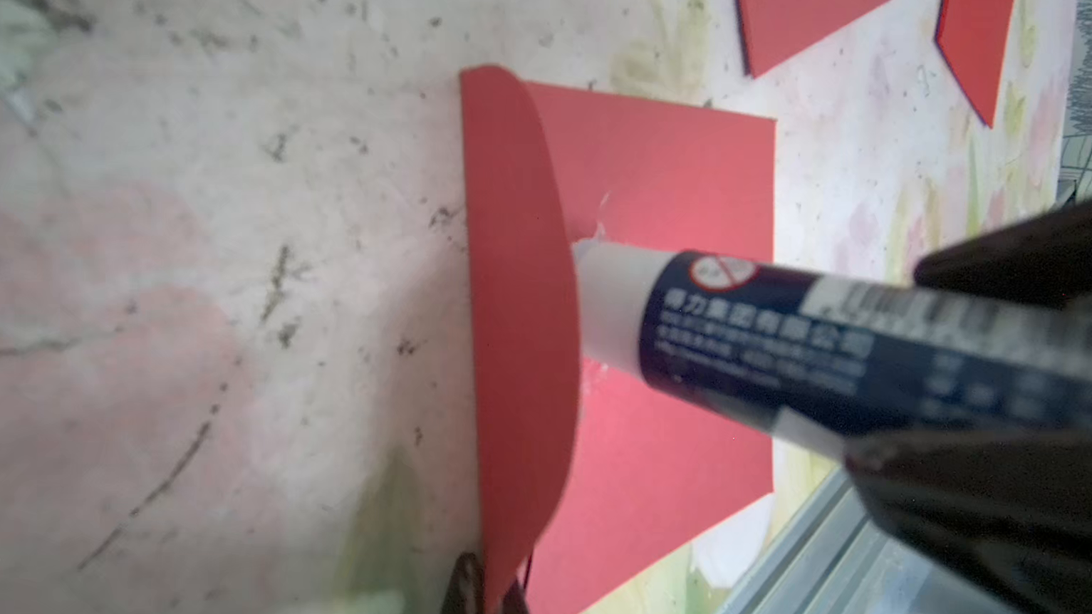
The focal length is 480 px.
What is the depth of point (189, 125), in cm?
6.3
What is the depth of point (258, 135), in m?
0.068
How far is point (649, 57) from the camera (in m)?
0.111
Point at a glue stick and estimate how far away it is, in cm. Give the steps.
Position in the image: (823, 358)
Edges: (859, 436), (883, 284)
Apparent size = √((883 − 859)² + (436 − 284)²) = 154 px
Physical size ≈ 1.9 cm
Depth = focal length × physical size / apparent size = 480 × 1.9 / 154 = 5.9 cm
